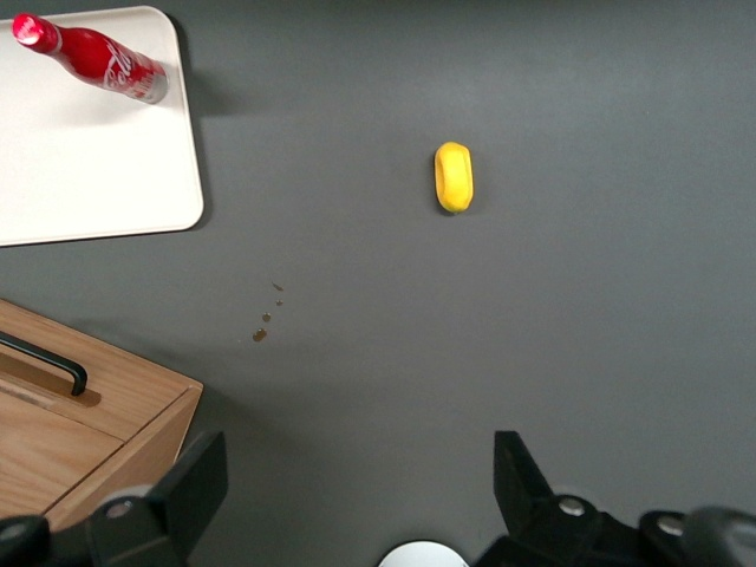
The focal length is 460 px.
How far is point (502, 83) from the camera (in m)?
0.552
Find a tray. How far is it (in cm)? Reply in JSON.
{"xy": [98, 162], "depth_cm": 57.6}
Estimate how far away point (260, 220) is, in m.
0.590
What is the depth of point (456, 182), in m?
0.533
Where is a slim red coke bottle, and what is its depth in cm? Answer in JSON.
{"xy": [90, 56], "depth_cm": 43.4}
